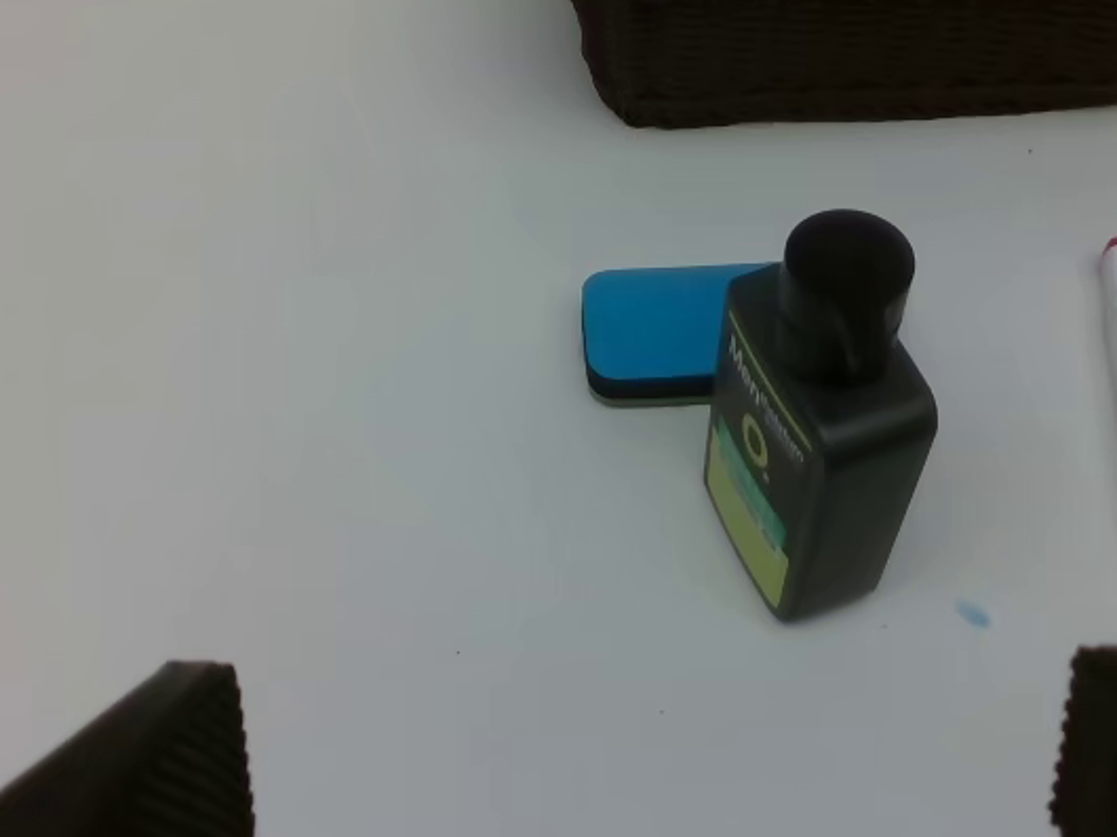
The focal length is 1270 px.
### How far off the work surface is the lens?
Approximately 0.368 meters

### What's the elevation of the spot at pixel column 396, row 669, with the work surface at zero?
Approximately 0.000 meters

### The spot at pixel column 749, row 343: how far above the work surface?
Approximately 0.096 meters

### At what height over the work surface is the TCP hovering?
Approximately 0.249 meters

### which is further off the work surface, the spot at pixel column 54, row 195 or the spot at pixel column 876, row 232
The spot at pixel column 876, row 232

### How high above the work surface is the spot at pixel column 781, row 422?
Approximately 0.090 meters

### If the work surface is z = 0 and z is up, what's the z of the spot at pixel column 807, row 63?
Approximately 0.038 meters

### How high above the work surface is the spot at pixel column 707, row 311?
Approximately 0.017 meters

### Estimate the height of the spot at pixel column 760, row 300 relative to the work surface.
Approximately 0.102 meters

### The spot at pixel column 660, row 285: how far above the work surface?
Approximately 0.018 meters

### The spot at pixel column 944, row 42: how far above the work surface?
Approximately 0.047 meters

